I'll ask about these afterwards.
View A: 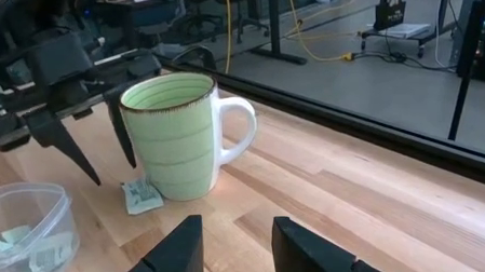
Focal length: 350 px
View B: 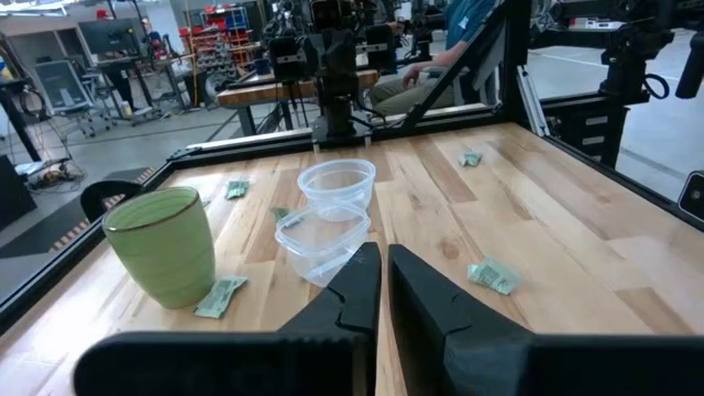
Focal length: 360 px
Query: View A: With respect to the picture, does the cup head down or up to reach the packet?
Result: down
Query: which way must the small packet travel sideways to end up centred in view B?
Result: left
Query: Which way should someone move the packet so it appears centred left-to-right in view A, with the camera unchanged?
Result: right
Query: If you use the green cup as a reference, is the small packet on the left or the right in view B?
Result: right
